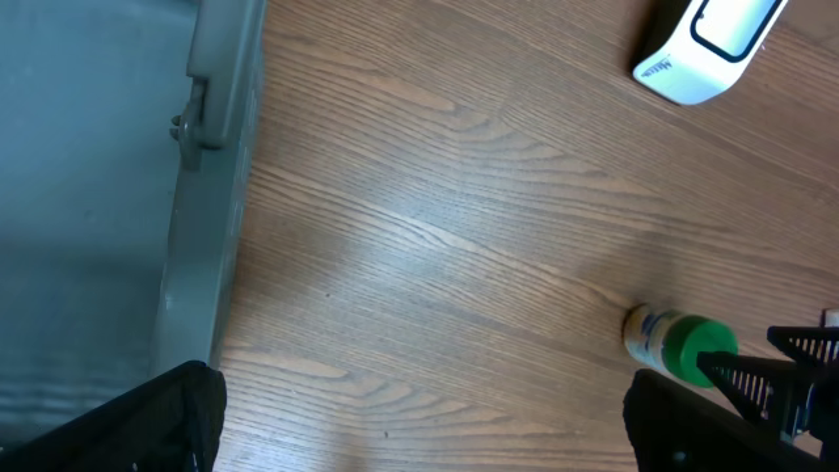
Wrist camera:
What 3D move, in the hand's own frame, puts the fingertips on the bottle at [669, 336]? right 9.6 in, down 7.9 in, forward 10.3 in
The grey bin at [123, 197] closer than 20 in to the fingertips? yes
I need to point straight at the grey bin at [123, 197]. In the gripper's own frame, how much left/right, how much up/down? left 10.0 in, down 2.2 in
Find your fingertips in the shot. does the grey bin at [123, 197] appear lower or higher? higher
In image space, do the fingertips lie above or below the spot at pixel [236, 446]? above
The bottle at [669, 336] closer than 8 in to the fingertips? no
